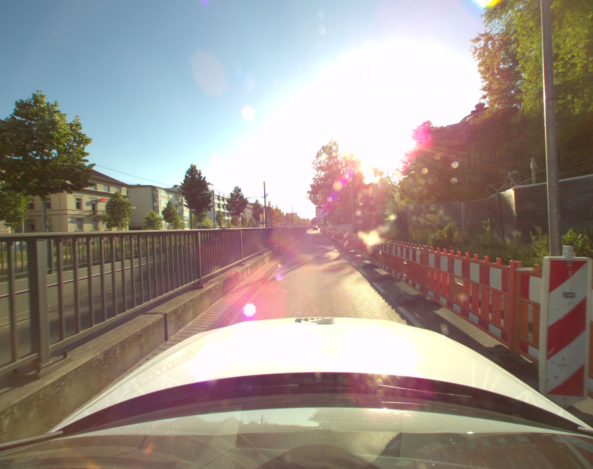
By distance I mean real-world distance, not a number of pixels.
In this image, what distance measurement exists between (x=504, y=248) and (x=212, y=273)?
827 centimetres

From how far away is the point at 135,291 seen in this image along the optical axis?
9.61 feet

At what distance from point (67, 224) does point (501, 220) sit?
57850 mm

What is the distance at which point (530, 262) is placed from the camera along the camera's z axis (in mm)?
5275

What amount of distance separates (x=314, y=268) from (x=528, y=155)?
21843 mm

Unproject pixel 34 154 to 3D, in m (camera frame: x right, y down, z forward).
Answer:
(-8.24, -2.50, 8.11)

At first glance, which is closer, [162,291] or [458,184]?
[162,291]

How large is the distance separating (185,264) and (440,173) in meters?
40.6

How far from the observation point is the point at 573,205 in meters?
5.49

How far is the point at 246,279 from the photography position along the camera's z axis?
21.7 feet

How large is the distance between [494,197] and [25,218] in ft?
102

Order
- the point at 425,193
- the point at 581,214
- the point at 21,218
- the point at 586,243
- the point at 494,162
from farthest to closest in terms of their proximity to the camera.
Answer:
the point at 494,162 → the point at 425,193 → the point at 21,218 → the point at 581,214 → the point at 586,243

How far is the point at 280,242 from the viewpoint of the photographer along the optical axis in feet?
46.5

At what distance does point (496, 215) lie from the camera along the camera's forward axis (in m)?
9.74

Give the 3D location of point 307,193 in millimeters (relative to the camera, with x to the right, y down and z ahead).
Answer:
(3162, -11225, 65746)

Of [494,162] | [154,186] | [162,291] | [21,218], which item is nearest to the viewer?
[162,291]

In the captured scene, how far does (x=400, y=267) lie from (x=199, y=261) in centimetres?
470

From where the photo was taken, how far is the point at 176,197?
246 ft

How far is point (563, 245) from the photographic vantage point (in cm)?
496

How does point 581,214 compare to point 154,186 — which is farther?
point 154,186

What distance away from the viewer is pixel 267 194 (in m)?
44.4

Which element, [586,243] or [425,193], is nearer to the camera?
[586,243]

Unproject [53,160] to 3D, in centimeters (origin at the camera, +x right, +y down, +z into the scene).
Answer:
(-773, -235, 818)
